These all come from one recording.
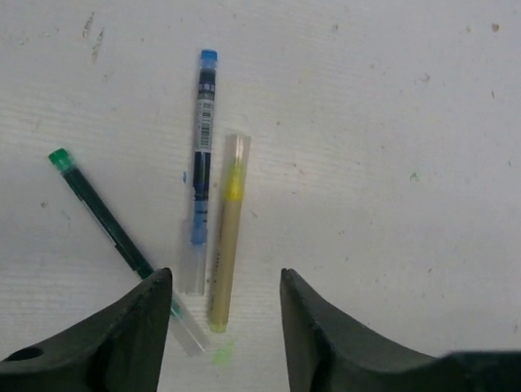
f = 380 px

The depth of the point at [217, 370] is twenty-three centimetres.
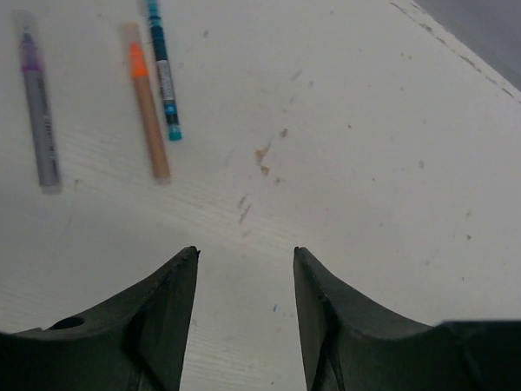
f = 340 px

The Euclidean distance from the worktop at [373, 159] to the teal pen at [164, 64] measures twenty-one centimetres.
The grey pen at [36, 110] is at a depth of twenty-three centimetres.
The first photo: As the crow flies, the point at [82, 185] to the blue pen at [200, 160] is six centimetres.
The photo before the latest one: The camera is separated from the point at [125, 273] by twenty-one centimetres.
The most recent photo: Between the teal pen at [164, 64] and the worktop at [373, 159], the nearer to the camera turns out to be the teal pen.
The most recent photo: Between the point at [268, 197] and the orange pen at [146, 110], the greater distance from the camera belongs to the point at [268, 197].
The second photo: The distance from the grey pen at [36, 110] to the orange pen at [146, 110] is seven centimetres.
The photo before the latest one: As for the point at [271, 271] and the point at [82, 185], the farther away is the point at [271, 271].
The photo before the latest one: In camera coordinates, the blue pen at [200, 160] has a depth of twenty-two centimetres.
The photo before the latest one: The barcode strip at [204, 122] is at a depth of twenty-one centimetres.
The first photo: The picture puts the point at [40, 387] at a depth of five centimetres.
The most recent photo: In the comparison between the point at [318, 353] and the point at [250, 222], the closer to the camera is the point at [318, 353].
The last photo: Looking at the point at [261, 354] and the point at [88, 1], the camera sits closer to the point at [88, 1].
